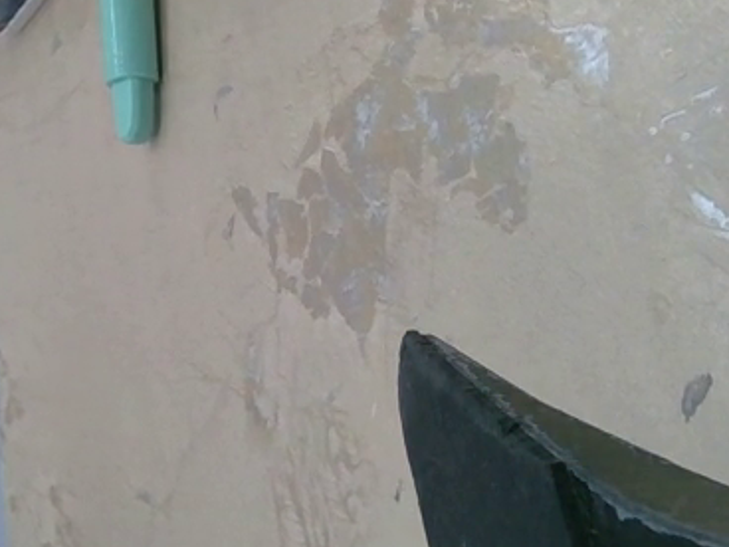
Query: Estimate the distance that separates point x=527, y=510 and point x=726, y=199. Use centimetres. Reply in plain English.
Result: The actual distance between point x=527, y=510 and point x=726, y=199 is close to 18.7 centimeters.
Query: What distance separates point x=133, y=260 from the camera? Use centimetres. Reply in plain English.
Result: The distance from the camera to point x=133, y=260 comes out to 50.3 centimeters.
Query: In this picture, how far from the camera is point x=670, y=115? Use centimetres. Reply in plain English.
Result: Seen from the camera, point x=670, y=115 lies at a depth of 27.2 centimeters.
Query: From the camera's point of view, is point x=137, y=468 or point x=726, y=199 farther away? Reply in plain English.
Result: Seen from the camera, of point x=726, y=199 and point x=137, y=468 the further one is point x=137, y=468.
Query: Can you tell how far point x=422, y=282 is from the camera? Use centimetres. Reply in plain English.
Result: Point x=422, y=282 is at a depth of 33.9 centimeters.
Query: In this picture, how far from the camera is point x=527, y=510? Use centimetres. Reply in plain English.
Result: From the lens, point x=527, y=510 is about 9.9 centimeters away.
